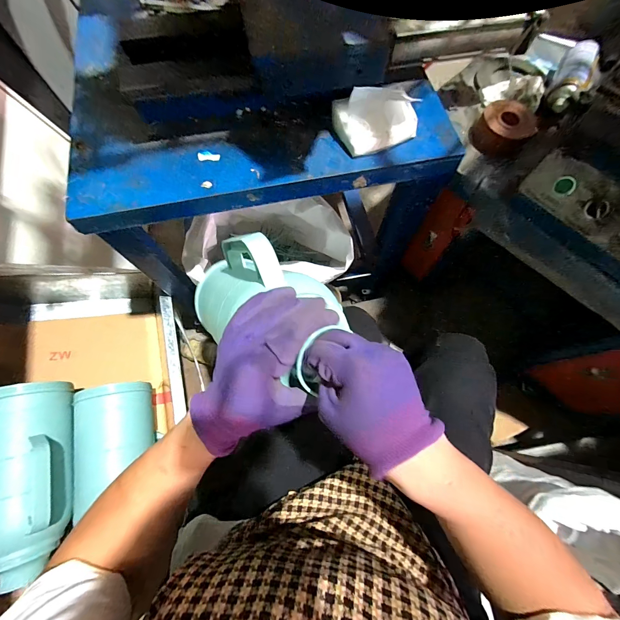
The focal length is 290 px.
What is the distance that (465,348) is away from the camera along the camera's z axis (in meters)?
0.453

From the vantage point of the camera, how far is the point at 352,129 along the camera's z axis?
468mm

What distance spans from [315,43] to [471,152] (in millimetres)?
358

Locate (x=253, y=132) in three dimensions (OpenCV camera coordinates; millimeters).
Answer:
(-99, -310, 515)

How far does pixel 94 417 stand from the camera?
63.5 centimetres

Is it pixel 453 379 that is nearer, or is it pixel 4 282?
pixel 453 379

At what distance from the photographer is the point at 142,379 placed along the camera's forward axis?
0.824 m

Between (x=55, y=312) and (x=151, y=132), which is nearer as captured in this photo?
(x=151, y=132)

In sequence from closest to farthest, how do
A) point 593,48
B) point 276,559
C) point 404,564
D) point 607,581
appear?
point 276,559
point 404,564
point 607,581
point 593,48

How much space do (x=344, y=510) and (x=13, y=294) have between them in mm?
986

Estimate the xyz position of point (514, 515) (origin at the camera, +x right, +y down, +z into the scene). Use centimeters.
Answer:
(16.7, 16.8, 24.1)

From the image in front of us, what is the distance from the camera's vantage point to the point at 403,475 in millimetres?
220

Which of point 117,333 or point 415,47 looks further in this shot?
point 117,333

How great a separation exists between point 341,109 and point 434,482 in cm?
51.3

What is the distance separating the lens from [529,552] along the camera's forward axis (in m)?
0.238

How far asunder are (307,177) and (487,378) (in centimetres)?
41.3

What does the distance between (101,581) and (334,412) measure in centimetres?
25.3

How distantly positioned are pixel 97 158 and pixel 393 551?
2.321 feet

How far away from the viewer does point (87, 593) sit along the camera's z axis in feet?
0.789

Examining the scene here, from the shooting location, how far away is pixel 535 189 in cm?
52.0

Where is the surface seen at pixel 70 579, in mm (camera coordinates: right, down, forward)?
(-204, 230, 252)

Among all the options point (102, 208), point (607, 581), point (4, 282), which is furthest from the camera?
point (4, 282)

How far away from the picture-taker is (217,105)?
49.1 cm
